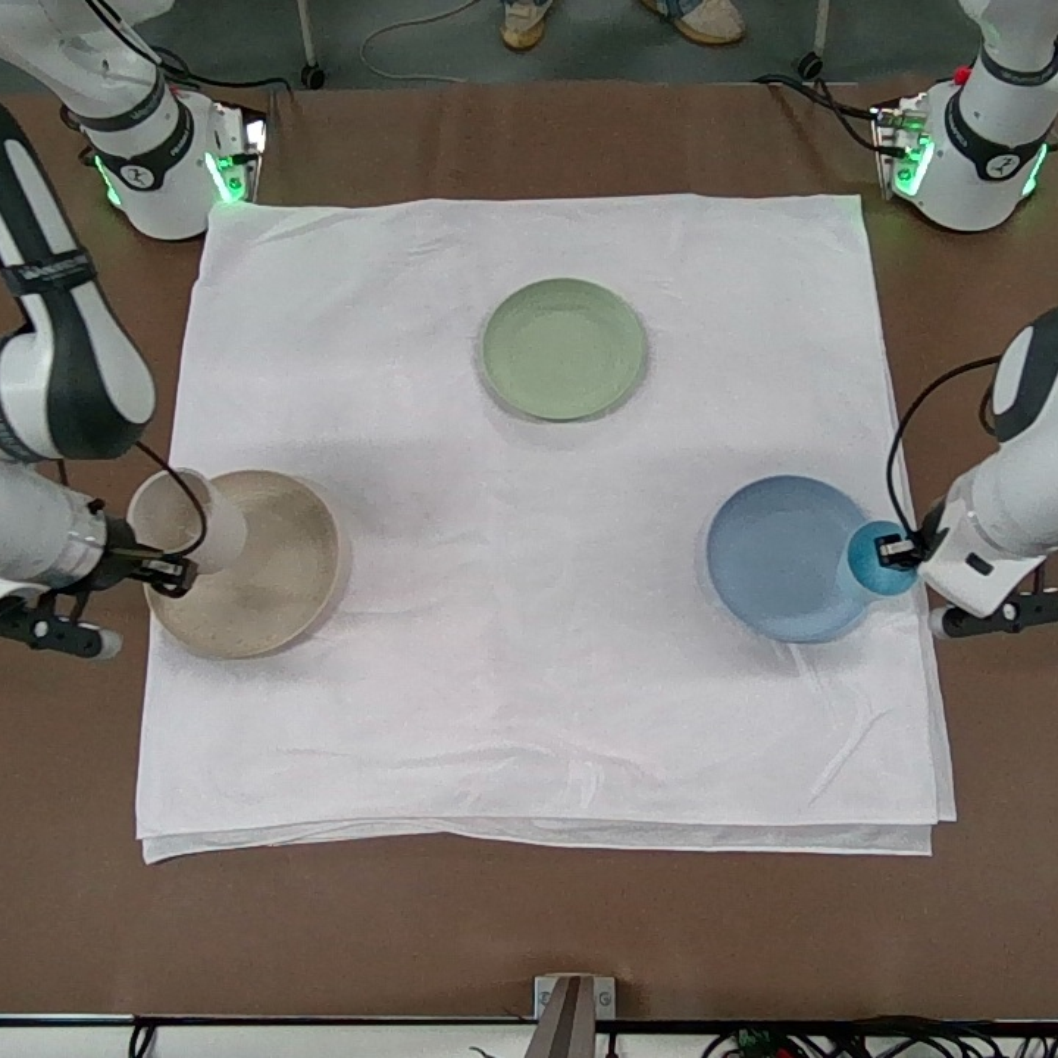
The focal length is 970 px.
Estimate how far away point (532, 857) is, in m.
1.014
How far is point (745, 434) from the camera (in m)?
1.179
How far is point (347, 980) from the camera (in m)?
0.973
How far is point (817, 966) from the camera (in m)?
0.969
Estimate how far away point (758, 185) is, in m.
1.305
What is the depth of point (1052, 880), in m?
0.992
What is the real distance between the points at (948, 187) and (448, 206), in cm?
64.5
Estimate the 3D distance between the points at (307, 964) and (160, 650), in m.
0.376
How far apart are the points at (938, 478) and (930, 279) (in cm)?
28.0
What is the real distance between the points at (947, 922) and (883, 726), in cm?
20.0
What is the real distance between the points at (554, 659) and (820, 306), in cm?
56.7
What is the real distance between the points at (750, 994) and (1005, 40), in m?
1.018
